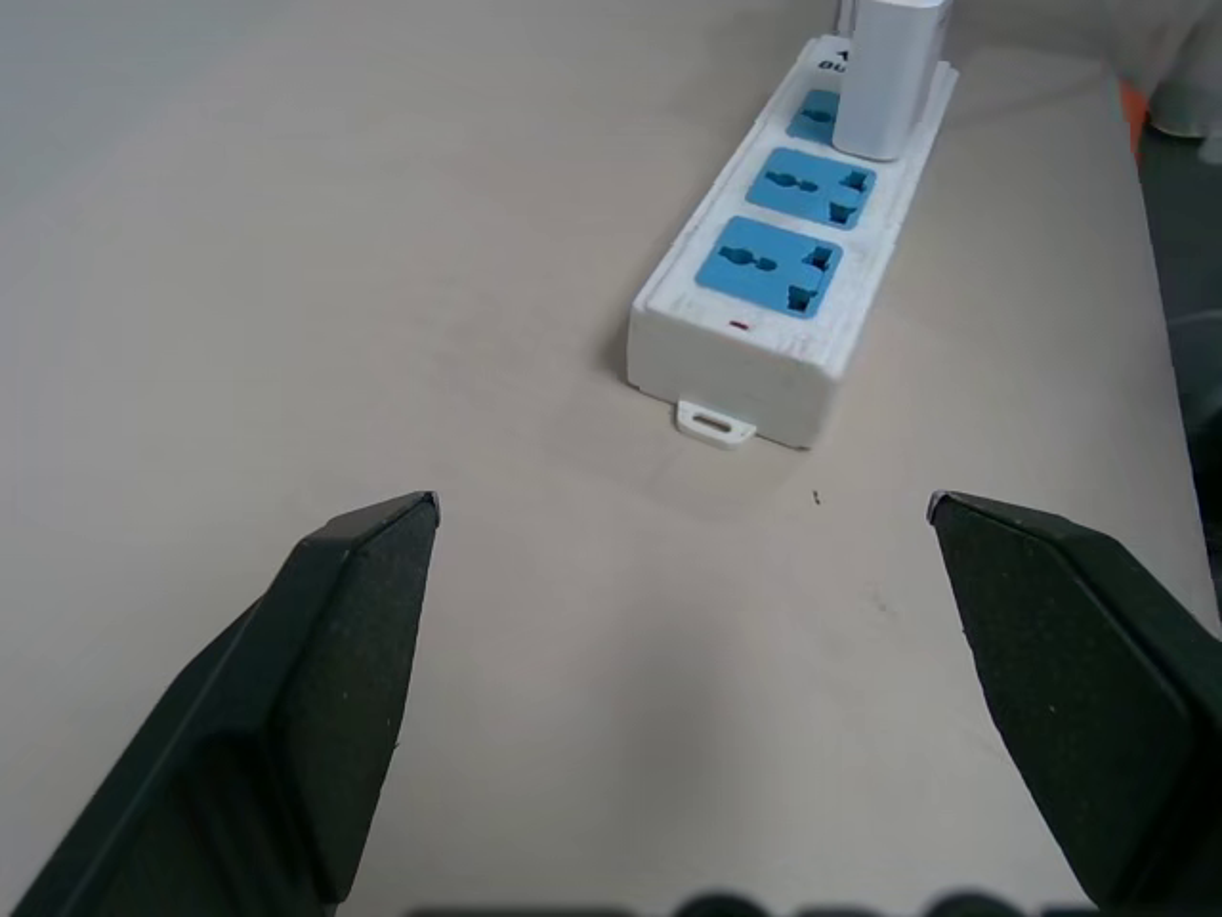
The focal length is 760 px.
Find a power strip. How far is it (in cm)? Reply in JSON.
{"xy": [749, 316], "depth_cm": 19.2}
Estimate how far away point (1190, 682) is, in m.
0.060
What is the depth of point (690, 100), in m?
0.302
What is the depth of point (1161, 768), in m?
0.061
